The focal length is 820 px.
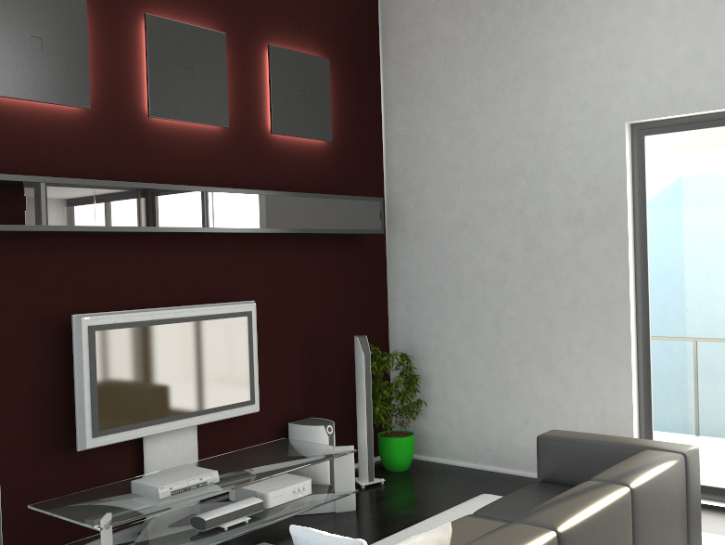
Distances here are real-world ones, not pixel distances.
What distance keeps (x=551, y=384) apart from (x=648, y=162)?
184 centimetres

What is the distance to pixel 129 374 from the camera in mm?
5107

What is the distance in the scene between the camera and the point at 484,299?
6758mm

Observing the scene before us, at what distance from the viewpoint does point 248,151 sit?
615cm

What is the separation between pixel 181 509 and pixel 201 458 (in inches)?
15.3

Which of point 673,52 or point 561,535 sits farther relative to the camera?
point 673,52

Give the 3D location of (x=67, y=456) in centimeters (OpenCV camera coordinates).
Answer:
(-178, 111, 499)

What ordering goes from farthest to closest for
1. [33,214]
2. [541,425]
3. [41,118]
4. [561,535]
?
1. [541,425]
2. [41,118]
3. [33,214]
4. [561,535]

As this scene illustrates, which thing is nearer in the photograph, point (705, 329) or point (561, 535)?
point (561, 535)

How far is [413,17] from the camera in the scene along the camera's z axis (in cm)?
712

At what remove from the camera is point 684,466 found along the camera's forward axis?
441 cm

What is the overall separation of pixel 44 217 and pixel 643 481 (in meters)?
3.45

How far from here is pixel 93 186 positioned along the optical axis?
4.82 meters

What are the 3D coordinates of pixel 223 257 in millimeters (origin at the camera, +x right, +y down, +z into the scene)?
(-1000, -107, 5955)

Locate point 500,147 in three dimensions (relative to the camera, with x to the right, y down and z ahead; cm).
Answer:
(111, -101, 662)

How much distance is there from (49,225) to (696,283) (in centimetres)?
427

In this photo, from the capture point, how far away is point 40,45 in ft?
15.9

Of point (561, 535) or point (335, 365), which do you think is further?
point (335, 365)

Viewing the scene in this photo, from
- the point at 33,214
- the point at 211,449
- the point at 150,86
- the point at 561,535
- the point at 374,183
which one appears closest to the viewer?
the point at 561,535

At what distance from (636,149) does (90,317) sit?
396cm

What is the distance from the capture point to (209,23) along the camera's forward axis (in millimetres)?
5880

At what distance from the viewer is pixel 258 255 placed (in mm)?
6211

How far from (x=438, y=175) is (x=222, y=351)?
2497 mm
